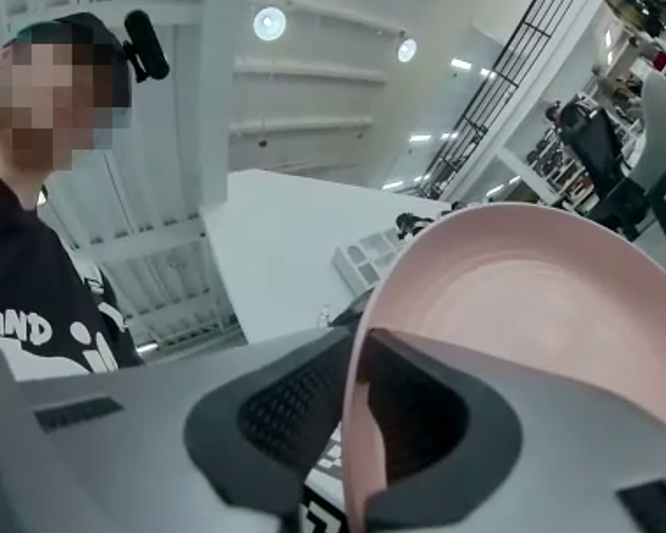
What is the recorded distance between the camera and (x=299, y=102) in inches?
213.14

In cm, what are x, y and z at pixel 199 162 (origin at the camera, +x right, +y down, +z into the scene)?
(-97.2, -69.1, 170.5)

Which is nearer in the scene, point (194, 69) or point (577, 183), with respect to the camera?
point (194, 69)

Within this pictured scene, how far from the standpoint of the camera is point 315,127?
6150 mm

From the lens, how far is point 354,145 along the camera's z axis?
295.53 inches

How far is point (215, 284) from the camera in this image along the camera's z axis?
12.066 ft

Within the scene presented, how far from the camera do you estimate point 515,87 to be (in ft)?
12.72

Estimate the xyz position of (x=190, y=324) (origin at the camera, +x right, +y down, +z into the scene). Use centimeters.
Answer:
(-235.3, 103.1, 431.4)

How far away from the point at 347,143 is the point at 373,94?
168.6 centimetres

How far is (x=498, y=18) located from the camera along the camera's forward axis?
3270 mm

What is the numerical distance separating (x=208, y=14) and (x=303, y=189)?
272.6cm

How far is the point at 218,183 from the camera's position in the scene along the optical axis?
1.93 meters

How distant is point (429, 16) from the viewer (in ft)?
13.45

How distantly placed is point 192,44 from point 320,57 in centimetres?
488.3

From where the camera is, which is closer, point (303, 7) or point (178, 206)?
point (178, 206)

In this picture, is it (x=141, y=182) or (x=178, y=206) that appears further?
(x=178, y=206)

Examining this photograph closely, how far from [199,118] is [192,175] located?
0.62 meters
